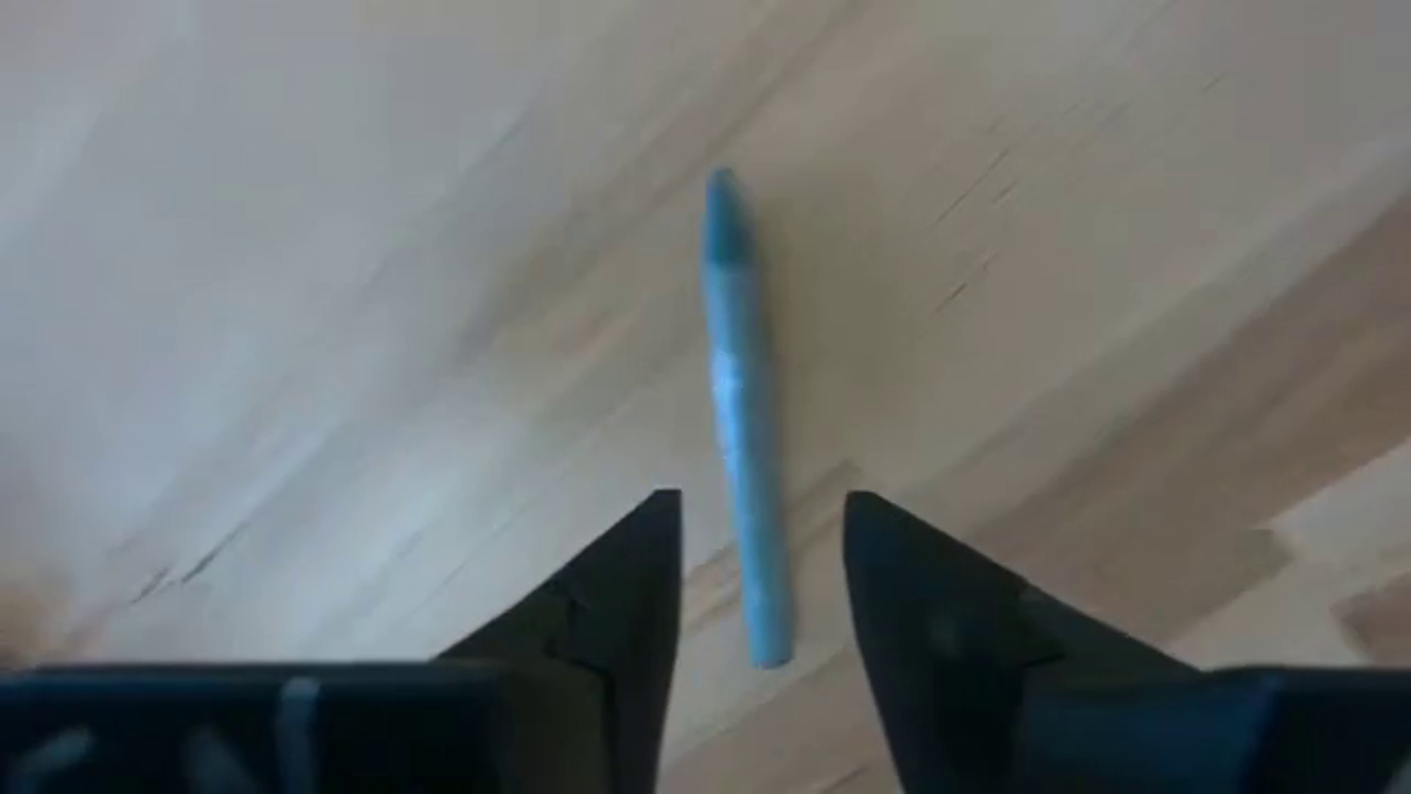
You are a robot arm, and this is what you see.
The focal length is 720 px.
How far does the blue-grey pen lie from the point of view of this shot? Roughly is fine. 5 inches
